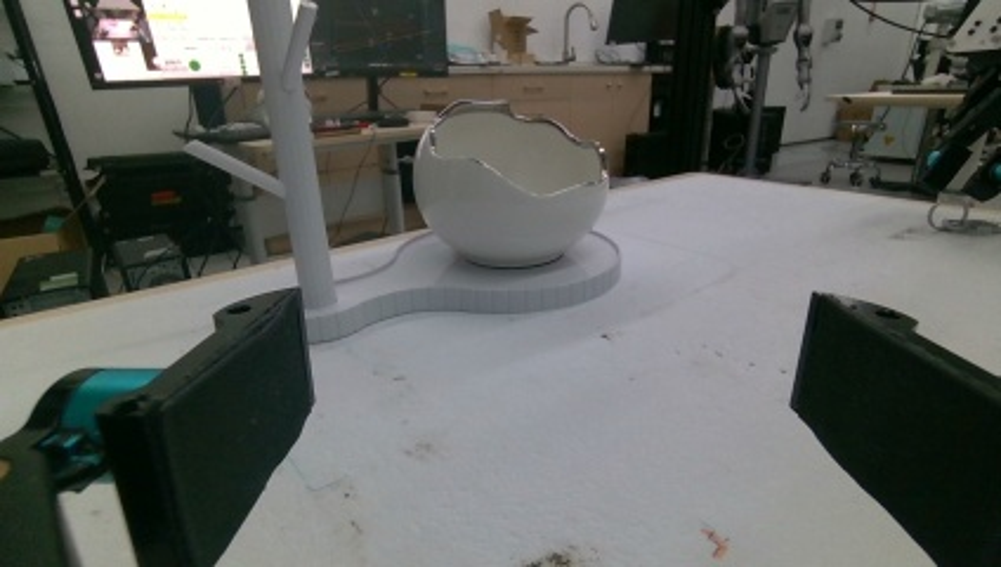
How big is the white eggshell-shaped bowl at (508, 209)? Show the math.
True size ~ 12.4 cm
Edge pixels: (418, 153), (593, 223)
Size in the image = sqrt((593 - 418)**2 + (223 - 153)**2) = 188 px
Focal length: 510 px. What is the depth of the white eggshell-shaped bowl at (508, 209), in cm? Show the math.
Depth = focal length * true size / size in the image = 510 * 12.4 / 188 = 33.6 cm
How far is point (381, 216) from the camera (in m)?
2.062
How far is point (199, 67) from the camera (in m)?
1.431
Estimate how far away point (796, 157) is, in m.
4.616
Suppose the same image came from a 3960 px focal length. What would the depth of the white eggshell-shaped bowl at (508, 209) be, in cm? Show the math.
Depth = focal length * true size / size in the image = 3960 * 12.4 / 188 = 261.2 cm
